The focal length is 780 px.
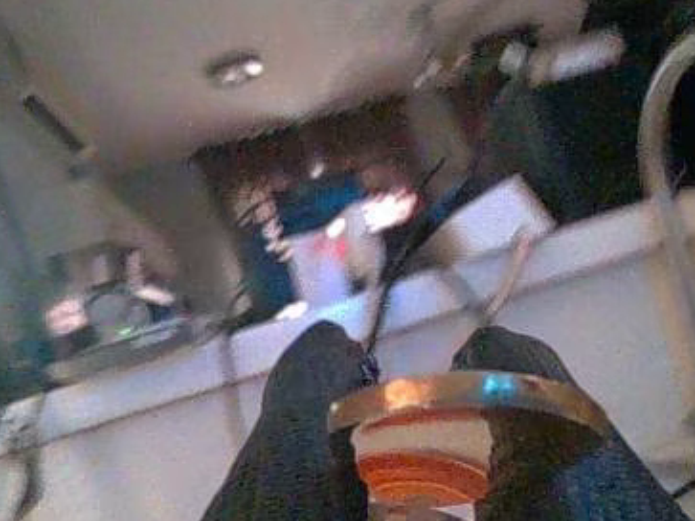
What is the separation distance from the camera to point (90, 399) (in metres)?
0.572

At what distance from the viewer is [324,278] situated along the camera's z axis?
640 millimetres

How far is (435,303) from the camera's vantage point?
59.0 centimetres

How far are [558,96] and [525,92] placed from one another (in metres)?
0.030

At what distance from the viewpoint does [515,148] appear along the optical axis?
0.764 meters

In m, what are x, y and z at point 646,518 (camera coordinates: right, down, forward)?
(0.026, 0.022, 0.064)

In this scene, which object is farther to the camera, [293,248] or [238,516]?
[293,248]

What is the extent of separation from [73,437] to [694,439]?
0.482m

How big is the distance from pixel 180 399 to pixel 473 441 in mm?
529

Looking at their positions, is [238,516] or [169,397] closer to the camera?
[238,516]

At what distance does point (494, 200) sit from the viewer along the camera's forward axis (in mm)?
572

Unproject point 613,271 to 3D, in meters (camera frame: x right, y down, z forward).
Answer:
(0.213, 0.009, 0.614)

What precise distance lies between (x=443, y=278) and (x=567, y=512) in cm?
52.3

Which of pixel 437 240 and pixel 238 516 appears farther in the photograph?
pixel 437 240

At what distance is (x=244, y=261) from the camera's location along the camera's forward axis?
66.2 centimetres

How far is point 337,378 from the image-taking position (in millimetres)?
80

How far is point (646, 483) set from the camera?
6.9 cm

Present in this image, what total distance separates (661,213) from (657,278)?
62 millimetres

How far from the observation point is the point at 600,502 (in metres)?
0.065

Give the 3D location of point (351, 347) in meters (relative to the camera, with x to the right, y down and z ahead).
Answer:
(0.000, 0.010, 0.087)
